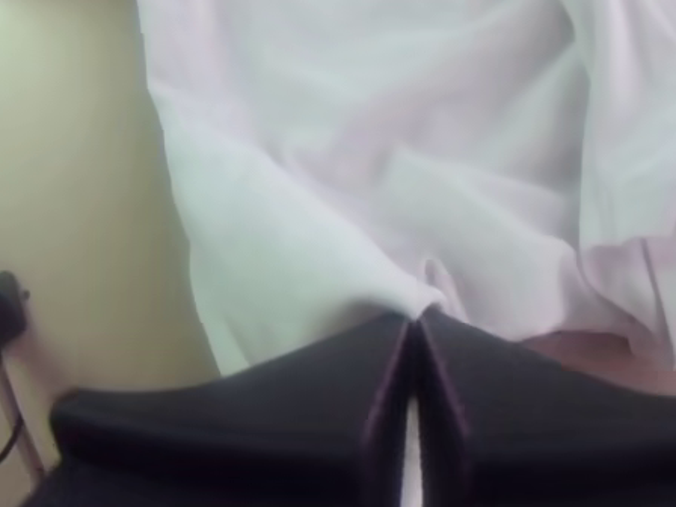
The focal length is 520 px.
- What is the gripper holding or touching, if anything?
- a piece of pale fabric
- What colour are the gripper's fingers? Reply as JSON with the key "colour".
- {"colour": "black"}
- Give me the depth of the spot at column 298, row 144. No need to be exact. Reply in plain English.
- The depth is 10 in.
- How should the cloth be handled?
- pinch an edge and lift gently
